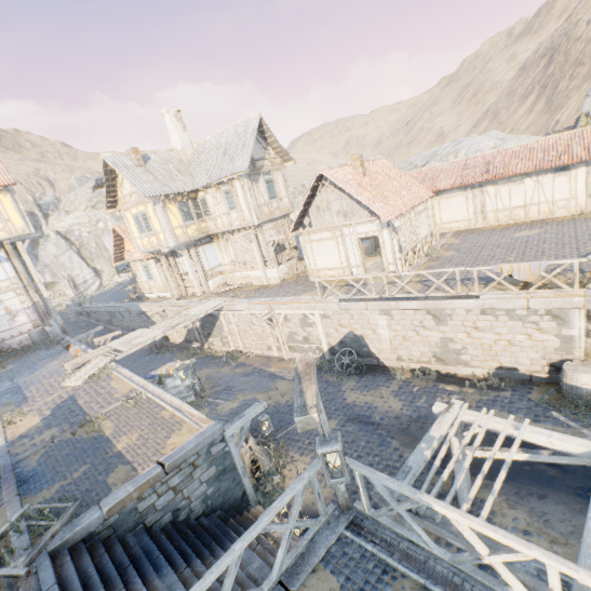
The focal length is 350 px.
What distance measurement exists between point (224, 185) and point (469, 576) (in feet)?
70.3

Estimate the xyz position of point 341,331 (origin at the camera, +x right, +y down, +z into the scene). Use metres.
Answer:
(2.30, 1.75, 16.72)

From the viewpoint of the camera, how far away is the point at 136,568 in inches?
271

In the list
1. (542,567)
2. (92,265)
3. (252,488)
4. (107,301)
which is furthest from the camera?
(92,265)

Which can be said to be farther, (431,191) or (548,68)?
(548,68)

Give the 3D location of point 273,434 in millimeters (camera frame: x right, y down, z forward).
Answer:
(-821, 5473, 13419)

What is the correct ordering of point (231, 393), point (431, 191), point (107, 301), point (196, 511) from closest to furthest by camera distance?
point (196, 511) → point (231, 393) → point (431, 191) → point (107, 301)

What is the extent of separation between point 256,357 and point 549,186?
65.9ft

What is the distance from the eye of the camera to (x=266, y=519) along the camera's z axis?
4710mm

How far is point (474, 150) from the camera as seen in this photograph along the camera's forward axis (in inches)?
1338

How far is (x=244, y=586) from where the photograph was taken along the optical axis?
685cm

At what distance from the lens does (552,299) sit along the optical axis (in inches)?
433

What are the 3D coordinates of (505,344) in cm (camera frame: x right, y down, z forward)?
(780, 181, 1249)

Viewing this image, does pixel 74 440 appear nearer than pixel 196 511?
No

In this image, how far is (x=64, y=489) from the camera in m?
8.46

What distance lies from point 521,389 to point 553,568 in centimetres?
1036

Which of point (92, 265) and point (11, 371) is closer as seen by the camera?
point (11, 371)

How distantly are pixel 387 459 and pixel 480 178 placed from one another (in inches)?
730

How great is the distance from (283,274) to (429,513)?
60.5ft

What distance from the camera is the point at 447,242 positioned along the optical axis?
21492 millimetres

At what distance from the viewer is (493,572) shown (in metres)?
7.08

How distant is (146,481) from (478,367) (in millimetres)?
12083

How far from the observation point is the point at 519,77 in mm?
70595
